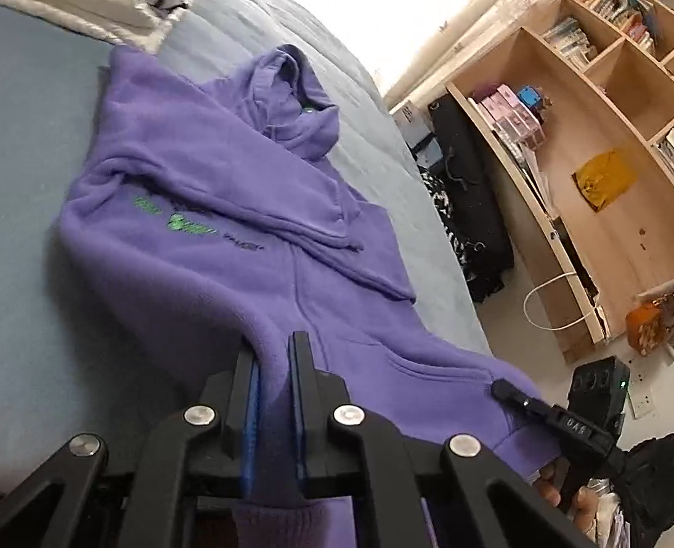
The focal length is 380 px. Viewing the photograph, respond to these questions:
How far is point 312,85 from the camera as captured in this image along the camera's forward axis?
2.390ft

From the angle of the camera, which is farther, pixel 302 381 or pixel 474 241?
pixel 474 241

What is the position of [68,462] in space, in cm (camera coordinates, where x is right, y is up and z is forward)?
(-5.3, -4.1, 5.7)

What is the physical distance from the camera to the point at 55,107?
28.2cm

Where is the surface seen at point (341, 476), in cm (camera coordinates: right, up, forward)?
(0.2, -4.3, 7.3)

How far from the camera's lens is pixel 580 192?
147.6 cm

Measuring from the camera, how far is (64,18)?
0.32 meters

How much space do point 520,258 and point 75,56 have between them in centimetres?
182.0

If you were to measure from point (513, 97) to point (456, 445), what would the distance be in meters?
1.96

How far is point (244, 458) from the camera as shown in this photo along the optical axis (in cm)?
7.4

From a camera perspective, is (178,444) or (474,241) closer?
(178,444)

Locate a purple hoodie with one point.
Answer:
(225, 217)

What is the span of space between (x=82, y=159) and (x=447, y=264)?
89.9cm

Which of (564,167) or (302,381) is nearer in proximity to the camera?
(302,381)

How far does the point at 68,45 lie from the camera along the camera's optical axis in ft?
1.06

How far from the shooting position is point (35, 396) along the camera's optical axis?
0.18m

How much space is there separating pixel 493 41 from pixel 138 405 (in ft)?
6.76

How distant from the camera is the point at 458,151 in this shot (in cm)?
168.8
